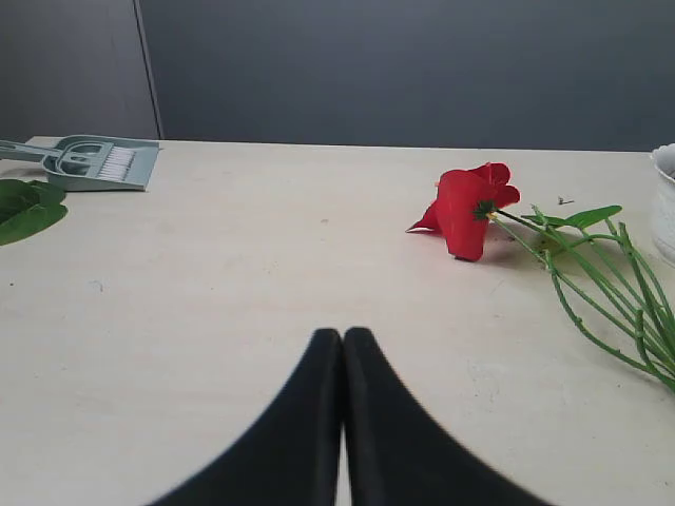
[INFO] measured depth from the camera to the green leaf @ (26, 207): 20.0 inches
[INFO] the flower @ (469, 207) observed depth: 17.1 inches
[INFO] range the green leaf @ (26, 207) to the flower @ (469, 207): 16.5 inches
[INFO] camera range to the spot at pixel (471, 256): 17.6 inches
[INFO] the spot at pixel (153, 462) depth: 11.3 inches
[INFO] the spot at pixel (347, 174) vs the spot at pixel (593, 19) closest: The spot at pixel (347, 174)
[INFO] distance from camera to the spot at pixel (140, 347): 14.2 inches
